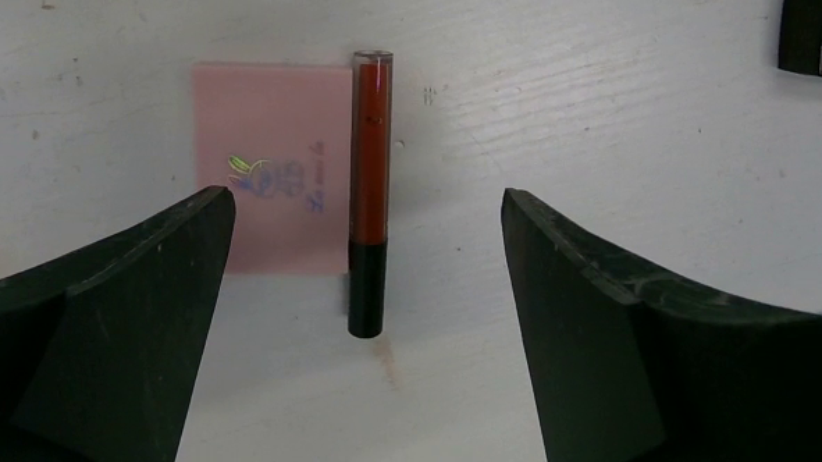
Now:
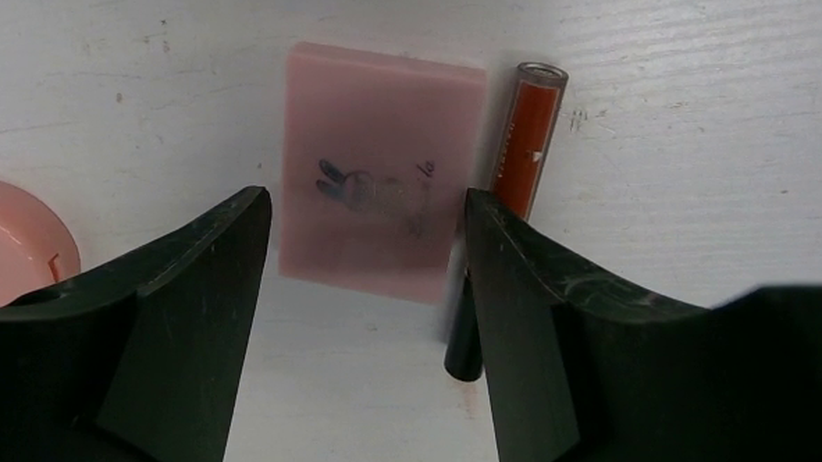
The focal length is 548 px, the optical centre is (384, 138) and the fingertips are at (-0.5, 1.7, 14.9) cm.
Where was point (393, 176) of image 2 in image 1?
[291, 160]
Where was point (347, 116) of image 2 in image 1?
[245, 114]
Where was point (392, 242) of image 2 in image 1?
[298, 221]
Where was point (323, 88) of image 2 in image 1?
[223, 94]
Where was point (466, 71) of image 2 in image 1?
[336, 68]
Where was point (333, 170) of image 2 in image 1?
[240, 166]
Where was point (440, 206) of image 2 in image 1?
[333, 181]
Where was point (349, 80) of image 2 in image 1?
[244, 84]
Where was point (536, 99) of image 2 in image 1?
[372, 75]
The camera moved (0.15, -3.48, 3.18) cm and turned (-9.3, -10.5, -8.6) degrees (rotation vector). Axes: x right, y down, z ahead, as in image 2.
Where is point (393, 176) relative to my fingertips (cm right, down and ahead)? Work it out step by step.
Same point in image 1: (291, 160)
Lens distortion: small
Corrected for the turn = (291, 160) rotated by (9.3, 10.5, 8.6) degrees = (396, 65)
Parallax in y = 65 - 176 = -111 px
Pixels from centre = 65 - 138 = -73 px
Depth = (focal length * move down - pixels from centre * move ahead) / parallax = (548 * (-3.48) - (-73) * 3.18) / (-111) = (-1907.04 - (-232.14)) / (-111) = -1674.9 / (-111) = 15.1 cm
Right of the camera = (x - centre x) * depth / focal length = (393 - 384) * 15.1 / 548 = 0.2 cm
Down from the camera = (y - centre y) * depth / focal length = (176 - 138) * 15.1 / 548 = 1.0 cm
From the fingertips = (right, down, depth) - fingertips = (0.2, 1.0, 15.1) - (-0.5, 1.7, 14.9) = (0.7, -0.7, 0.2) cm
Would the fingertips close on that exact spot? maybe
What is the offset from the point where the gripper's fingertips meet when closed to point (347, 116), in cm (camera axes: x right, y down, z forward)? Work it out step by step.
Same point in image 1: (245, 114)
Lens distortion: small
Corrected for the turn = (245, 114) rotated by (9.3, 10.5, 8.6) degrees = (358, 12)
Parallax in y = 12 - 116 = -104 px
Pixels from centre = 12 - 138 = -126 px
Depth = (focal length * move down - pixels from centre * move ahead) / parallax = (548 * (-3.48) - (-126) * 3.18) / (-104) = (-1907.04 - (-400.68)) / (-104) = -1506.36 / (-104) = 14.5 cm
Right of the camera = (x - centre x) * depth / focal length = (347 - 384) * 14.5 / 548 = -1.0 cm
Down from the camera = (y - centre y) * depth / focal length = (116 - 138) * 14.5 / 548 = -0.6 cm
From the fingertips = (right, down, depth) - fingertips = (-1.0, -0.6, 14.5) - (-0.5, 1.7, 14.9) = (-0.5, -2.3, -0.4) cm
Would the fingertips close on that exact spot? maybe
